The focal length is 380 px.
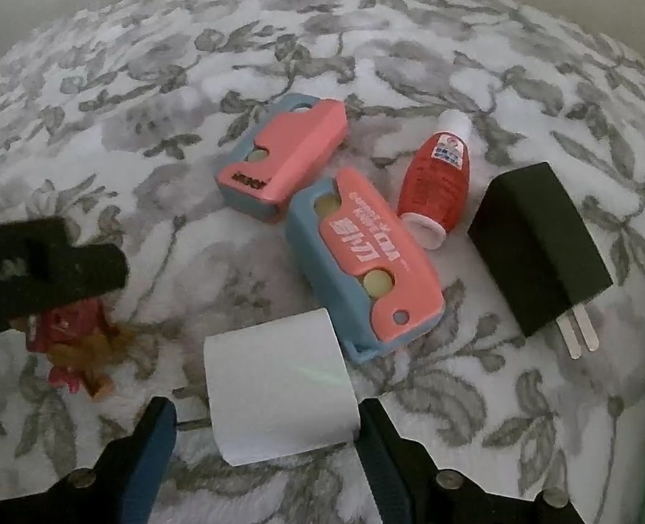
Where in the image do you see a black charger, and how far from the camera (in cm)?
(537, 246), 11.1 cm

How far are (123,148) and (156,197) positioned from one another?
0.193ft

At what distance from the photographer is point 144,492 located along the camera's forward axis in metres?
0.072

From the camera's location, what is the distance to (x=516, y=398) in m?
0.122

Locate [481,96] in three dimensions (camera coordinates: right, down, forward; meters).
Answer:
(0.094, -0.096, 0.193)

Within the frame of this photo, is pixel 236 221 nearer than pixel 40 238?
No

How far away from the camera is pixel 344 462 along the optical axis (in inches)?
4.60

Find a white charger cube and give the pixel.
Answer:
(279,395)

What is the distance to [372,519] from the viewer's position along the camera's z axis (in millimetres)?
106

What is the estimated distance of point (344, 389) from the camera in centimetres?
9.9

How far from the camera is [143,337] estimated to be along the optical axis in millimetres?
145

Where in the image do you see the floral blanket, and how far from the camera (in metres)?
(192, 519), 0.108 metres

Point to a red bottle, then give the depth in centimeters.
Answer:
(434, 177), 14.8 centimeters

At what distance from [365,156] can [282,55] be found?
116 millimetres

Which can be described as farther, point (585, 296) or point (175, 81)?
point (175, 81)

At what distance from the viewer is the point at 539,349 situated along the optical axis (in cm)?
13.0

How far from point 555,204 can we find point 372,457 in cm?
10.2

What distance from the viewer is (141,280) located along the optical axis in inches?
6.29

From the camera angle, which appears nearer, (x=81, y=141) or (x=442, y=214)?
(x=442, y=214)

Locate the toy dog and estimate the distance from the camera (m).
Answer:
(68, 345), 0.112 m

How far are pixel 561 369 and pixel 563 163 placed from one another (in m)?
0.109

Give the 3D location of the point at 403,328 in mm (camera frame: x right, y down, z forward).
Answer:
(26, 21, 118)
